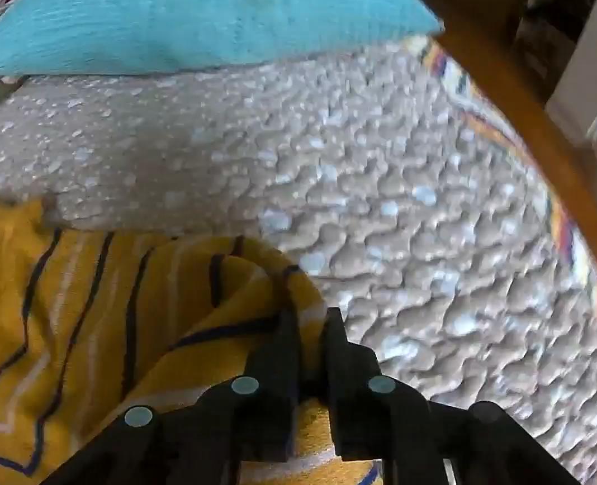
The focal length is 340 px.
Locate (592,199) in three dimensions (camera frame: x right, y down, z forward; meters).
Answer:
(1.010, -0.135, 0.852)

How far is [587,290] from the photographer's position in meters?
0.144

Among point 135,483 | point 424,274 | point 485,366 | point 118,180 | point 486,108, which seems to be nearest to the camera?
point 135,483

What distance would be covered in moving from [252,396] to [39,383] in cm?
11.5

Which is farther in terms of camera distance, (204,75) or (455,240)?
(204,75)

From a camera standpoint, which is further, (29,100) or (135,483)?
(29,100)

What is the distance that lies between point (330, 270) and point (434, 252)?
0.174 feet

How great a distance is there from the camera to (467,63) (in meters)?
1.208

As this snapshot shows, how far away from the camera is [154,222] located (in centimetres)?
17.3

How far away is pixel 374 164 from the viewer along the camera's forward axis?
0.620 feet

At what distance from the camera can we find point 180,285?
145mm

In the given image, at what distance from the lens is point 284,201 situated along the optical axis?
17.8 centimetres

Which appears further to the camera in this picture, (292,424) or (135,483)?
(292,424)

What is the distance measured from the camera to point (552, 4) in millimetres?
1097

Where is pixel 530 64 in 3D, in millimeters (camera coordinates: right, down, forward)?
(1182, -893, 1276)

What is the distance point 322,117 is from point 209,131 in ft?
0.239

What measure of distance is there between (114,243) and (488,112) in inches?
10.42

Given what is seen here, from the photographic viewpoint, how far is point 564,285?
14.7cm

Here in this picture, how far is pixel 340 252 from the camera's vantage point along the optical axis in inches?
6.40

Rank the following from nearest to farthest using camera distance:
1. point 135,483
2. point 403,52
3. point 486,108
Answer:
1. point 135,483
2. point 486,108
3. point 403,52

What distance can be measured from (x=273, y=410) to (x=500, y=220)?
0.527 feet

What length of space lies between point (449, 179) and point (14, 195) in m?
0.296

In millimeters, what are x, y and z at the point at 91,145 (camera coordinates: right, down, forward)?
(-147, -67, 204)
